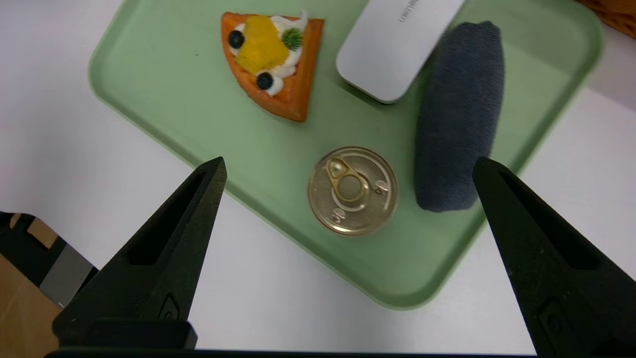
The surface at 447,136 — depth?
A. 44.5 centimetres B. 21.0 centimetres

B

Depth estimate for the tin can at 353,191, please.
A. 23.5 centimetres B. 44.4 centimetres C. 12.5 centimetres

A

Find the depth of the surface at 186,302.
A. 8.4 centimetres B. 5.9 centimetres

A

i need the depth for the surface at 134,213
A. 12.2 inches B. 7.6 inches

A

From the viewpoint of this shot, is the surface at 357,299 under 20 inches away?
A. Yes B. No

A

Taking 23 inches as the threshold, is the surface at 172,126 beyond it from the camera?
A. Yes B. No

B

